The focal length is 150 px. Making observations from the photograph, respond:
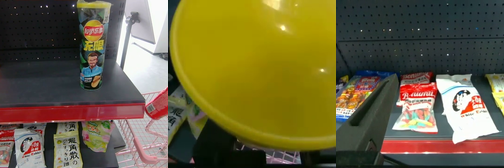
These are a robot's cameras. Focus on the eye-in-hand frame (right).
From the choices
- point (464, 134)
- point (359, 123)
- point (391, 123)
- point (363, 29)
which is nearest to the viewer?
point (359, 123)

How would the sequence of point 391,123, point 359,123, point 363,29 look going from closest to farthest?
point 359,123
point 391,123
point 363,29

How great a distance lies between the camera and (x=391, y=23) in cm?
54.7

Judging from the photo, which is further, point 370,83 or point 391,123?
point 370,83

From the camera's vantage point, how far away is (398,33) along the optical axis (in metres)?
0.564

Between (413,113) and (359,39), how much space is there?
1.103 feet

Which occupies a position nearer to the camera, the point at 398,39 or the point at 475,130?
the point at 475,130

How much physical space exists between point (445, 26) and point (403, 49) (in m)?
0.178

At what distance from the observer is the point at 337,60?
0.674 metres

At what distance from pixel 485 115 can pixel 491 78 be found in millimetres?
215

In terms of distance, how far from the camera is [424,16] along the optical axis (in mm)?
515

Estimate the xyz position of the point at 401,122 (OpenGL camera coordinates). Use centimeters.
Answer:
(-5.3, -11.4, -47.3)

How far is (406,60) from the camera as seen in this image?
0.630 m

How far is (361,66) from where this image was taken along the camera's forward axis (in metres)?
0.675

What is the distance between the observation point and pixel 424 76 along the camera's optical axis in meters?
0.619

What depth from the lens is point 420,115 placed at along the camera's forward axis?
0.479 m

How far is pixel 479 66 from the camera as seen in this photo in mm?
603

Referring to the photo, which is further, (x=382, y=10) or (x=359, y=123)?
(x=382, y=10)

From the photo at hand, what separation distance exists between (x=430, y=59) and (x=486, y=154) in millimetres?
387

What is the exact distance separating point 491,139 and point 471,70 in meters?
0.299

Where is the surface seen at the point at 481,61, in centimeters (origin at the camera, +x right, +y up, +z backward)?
(24.3, 9.0, -58.7)

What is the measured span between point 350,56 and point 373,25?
6.51 inches

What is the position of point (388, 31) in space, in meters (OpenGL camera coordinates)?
(-0.106, 0.180, -0.566)
